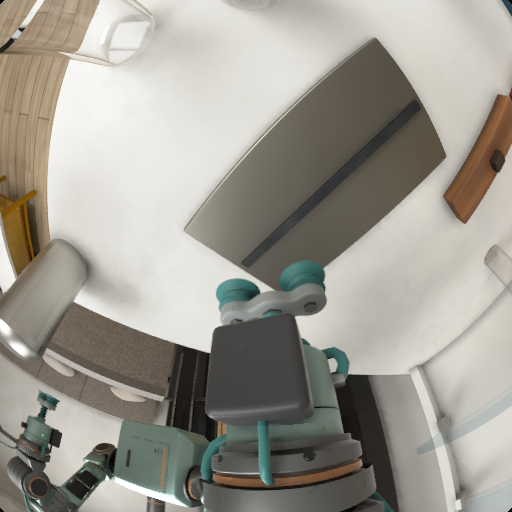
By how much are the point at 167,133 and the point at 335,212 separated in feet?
0.681

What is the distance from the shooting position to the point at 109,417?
70.57 inches

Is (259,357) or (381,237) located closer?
(259,357)

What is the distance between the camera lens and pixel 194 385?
776 millimetres

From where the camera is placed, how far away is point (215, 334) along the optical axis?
0.075m

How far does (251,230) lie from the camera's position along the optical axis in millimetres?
252

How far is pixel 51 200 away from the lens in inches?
8.30

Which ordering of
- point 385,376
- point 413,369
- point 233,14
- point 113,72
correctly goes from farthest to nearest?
point 385,376, point 413,369, point 113,72, point 233,14

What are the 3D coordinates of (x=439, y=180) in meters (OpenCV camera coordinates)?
(0.261, -0.107, 0.216)

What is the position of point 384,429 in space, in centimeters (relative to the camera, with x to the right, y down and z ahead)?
(68.3, 92.2, 74.0)

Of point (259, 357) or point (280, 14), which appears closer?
point (259, 357)

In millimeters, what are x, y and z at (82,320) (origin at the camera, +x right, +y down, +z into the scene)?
(-1593, 592, 1476)

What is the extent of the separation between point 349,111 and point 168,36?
0.658 feet

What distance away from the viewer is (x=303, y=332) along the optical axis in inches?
15.64

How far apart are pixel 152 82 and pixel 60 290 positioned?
291 millimetres

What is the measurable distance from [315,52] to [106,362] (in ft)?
6.886

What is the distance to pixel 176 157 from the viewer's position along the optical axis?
0.668ft

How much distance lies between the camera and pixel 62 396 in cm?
157.8

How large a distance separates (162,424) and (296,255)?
3.219 meters

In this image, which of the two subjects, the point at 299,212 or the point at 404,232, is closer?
the point at 299,212

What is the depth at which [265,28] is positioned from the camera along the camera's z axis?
0.125 meters

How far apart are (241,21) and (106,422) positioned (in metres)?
3.439

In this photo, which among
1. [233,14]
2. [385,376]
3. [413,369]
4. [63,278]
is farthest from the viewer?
[385,376]
